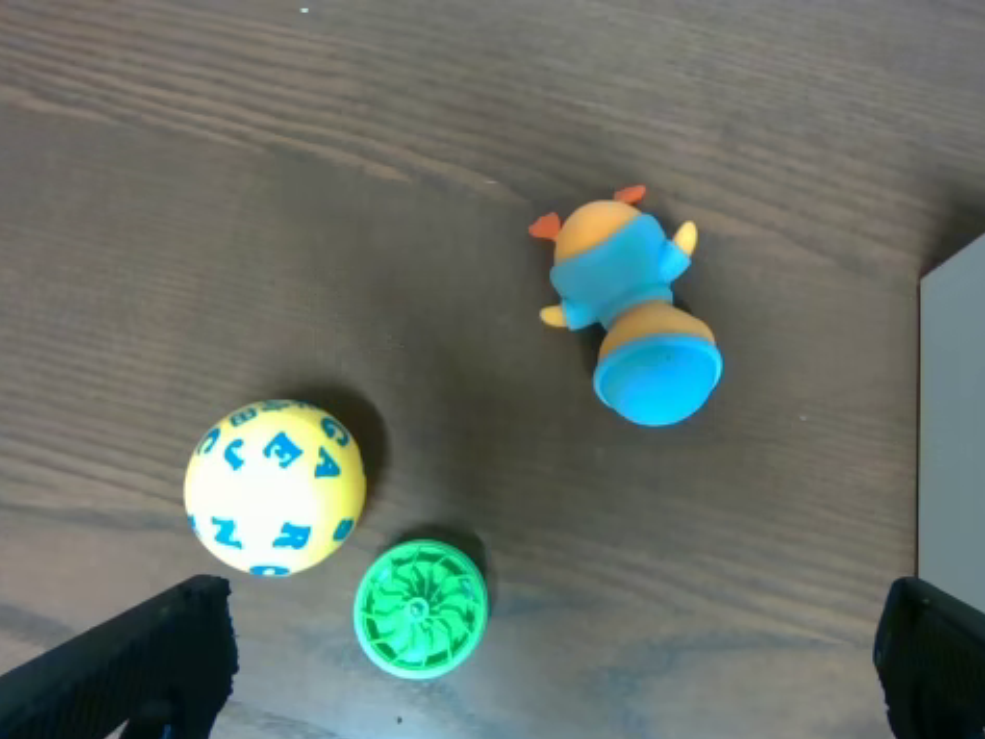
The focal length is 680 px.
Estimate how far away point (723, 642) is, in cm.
28.9
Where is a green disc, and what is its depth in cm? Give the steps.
Location: (419, 613)
Edge pixels: (420, 540), (420, 677)
Span in the image = 677 − 540 = 137 px
Physical span ≈ 5.1 cm
Depth = focal length × physical span ÷ span in the image = 680 × 5.1 ÷ 137 = 25.3 cm
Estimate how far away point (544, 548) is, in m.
0.295
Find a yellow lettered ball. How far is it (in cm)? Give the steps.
Location: (275, 475)
Edge pixels: (186, 488), (365, 488)
Span in the image = 365 − 186 = 179 px
Physical span ≈ 6.2 cm
Depth = focal length × physical span ÷ span in the image = 680 × 6.2 ÷ 179 = 23.6 cm
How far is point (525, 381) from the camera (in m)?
0.316
